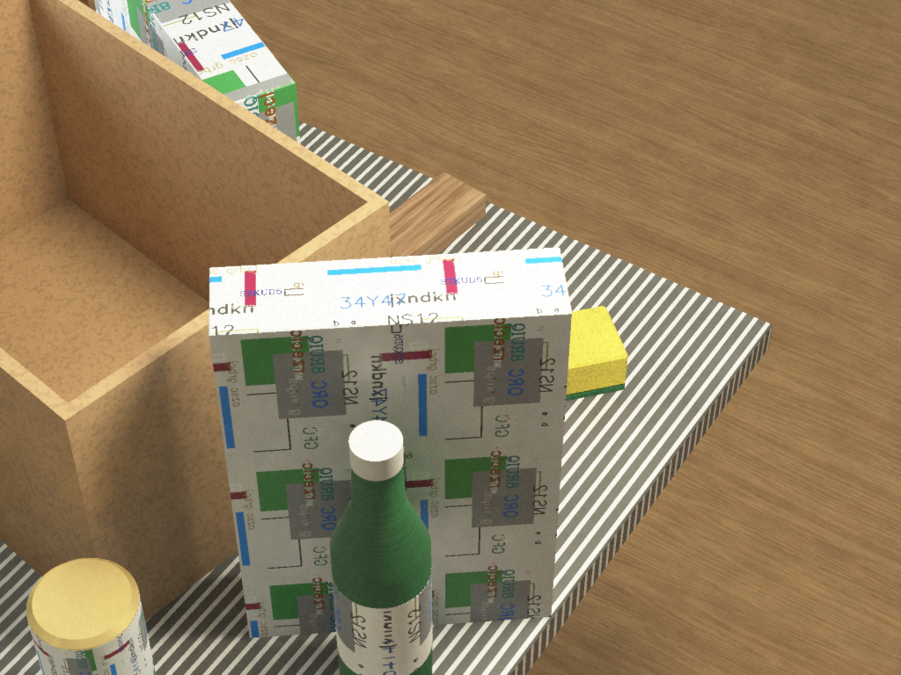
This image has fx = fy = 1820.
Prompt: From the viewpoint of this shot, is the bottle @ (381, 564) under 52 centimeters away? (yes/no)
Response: no

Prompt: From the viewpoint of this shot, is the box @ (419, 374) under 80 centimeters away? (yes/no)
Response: no

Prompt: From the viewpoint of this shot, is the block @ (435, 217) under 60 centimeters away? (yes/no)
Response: no

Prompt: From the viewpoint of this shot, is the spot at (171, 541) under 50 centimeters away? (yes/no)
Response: no

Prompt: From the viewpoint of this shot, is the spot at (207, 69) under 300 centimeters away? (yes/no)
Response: yes

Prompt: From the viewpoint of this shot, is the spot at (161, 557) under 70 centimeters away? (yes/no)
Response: no

